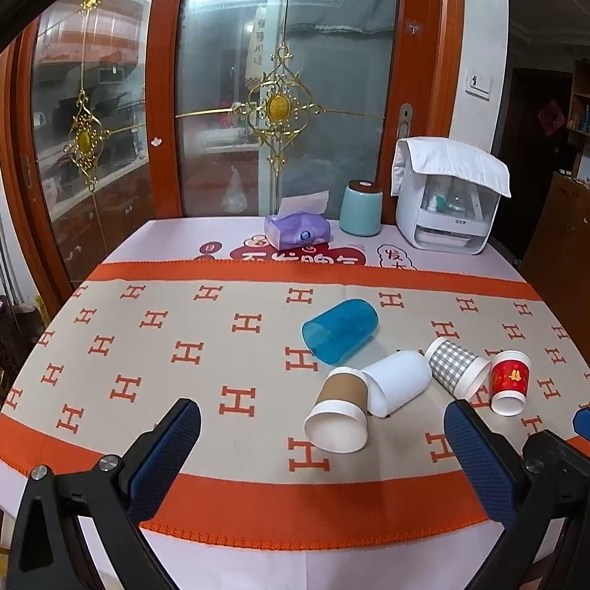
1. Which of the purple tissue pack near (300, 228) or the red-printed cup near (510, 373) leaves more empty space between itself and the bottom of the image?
The purple tissue pack.
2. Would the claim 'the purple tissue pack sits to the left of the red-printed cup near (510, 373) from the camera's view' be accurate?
Yes.
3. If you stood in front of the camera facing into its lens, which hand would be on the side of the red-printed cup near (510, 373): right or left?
Left.
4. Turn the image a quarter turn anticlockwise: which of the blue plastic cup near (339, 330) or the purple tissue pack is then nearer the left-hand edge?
The purple tissue pack.
